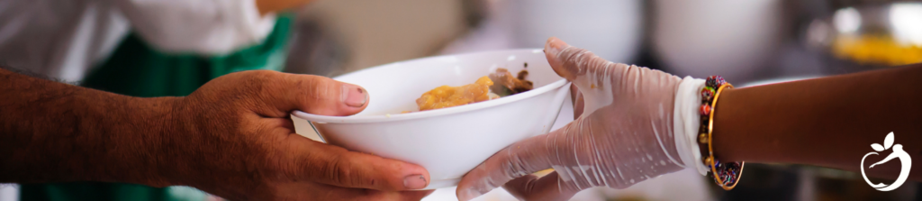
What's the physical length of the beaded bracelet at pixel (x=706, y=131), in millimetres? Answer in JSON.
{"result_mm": 68}
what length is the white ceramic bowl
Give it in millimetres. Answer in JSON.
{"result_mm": 171}
